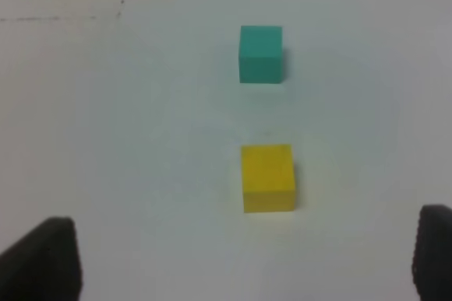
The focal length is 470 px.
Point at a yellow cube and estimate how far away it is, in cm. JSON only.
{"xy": [268, 176], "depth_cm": 35.5}
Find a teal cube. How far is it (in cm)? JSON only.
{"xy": [262, 54], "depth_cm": 43.1}
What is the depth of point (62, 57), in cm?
49.4
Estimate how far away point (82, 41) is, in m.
0.507
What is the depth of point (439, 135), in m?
0.409
